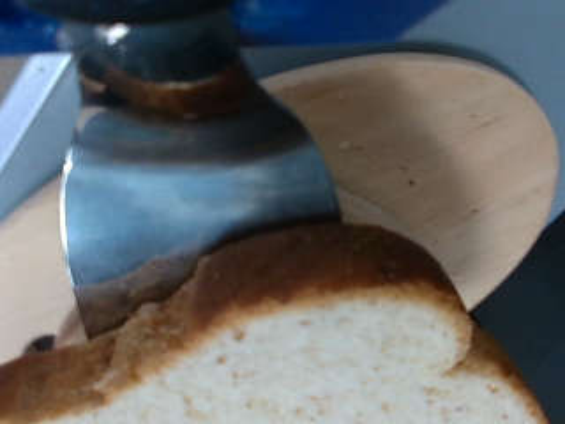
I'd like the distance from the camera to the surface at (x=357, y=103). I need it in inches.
5.9 in
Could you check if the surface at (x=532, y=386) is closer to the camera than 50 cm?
yes
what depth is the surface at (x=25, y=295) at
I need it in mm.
161 mm
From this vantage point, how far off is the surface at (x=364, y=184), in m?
0.165 m
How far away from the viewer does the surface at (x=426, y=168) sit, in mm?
167 mm
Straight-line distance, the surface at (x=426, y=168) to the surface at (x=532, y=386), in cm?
24.8 cm
